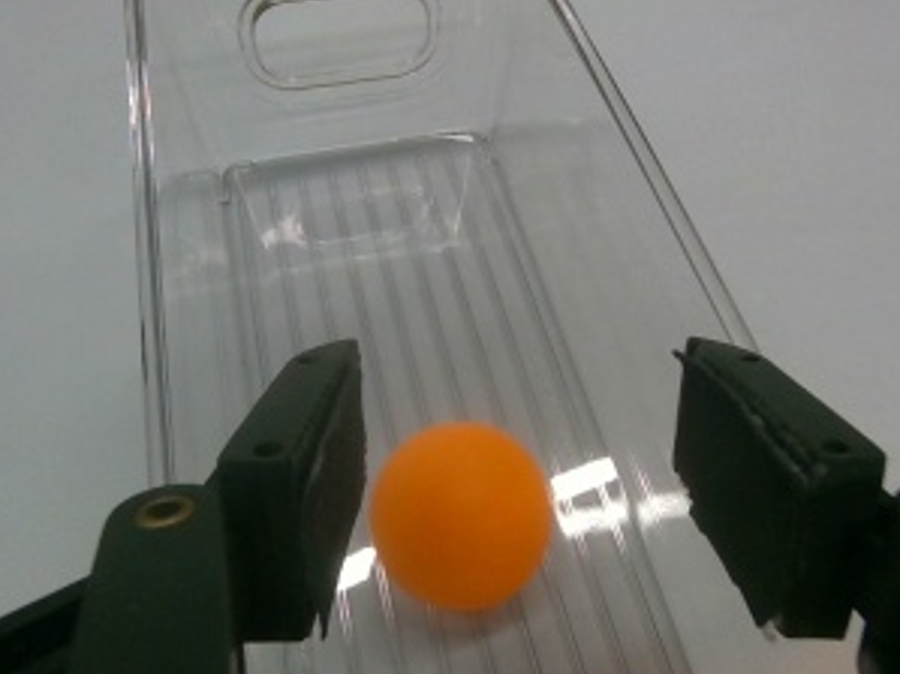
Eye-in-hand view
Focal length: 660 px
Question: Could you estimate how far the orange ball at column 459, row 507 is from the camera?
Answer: 13.4 centimetres.

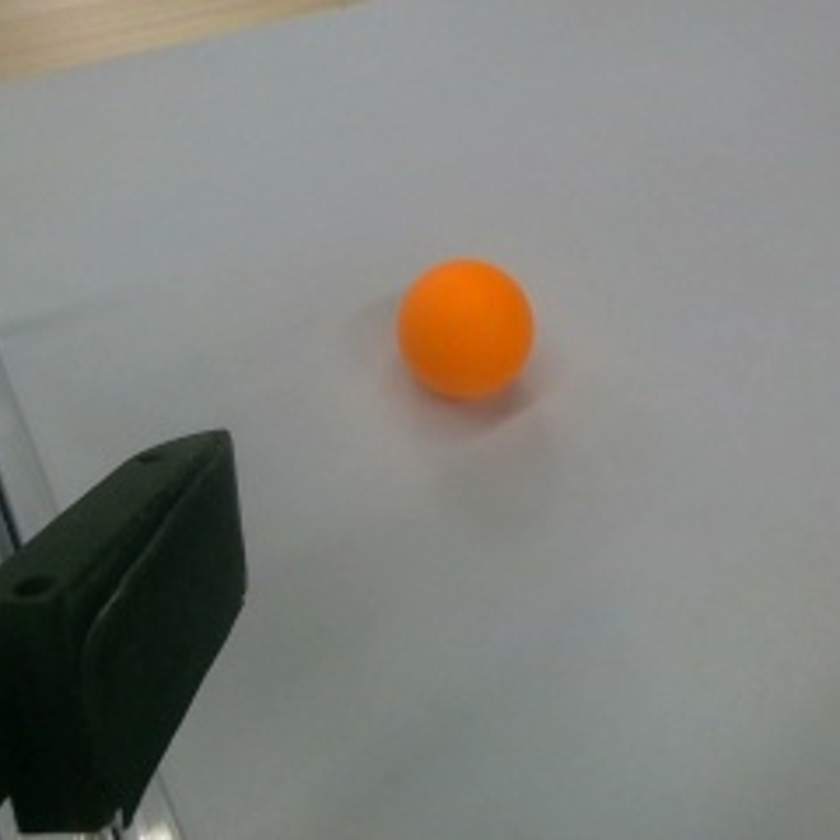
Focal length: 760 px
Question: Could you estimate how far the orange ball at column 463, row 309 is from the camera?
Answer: 20.8 centimetres.

